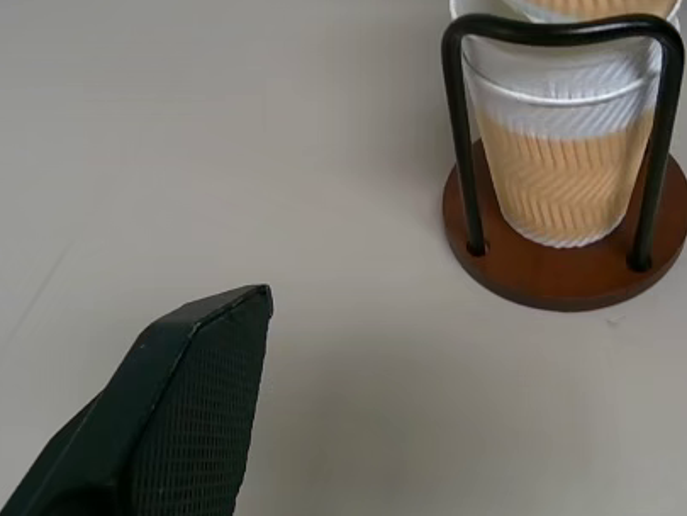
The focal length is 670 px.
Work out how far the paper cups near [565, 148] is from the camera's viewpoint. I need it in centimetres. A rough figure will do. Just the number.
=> 20
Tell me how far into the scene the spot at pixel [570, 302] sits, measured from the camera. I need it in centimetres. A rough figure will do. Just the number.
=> 24
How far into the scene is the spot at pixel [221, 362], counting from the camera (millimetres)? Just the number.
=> 86
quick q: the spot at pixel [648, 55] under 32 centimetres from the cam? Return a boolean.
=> true
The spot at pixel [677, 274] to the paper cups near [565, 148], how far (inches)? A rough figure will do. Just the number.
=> 3
